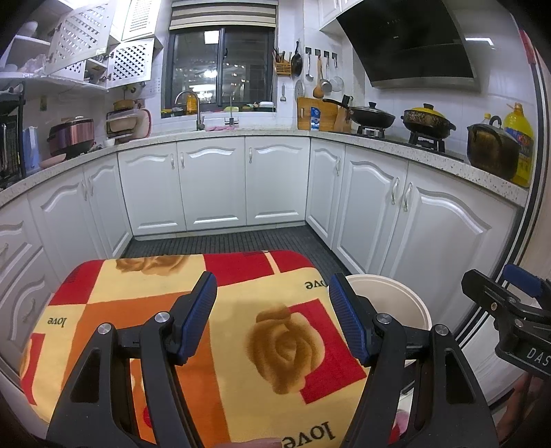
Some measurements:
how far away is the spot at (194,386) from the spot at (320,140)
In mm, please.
Approx. 1371 mm.
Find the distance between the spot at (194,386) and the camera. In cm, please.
Approx. 18.7 cm.
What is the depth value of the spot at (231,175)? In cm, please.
Approx. 140.0 cm.
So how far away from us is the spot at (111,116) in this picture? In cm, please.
Approx. 121.4 cm.
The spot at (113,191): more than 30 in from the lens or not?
Yes.
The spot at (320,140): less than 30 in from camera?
No.
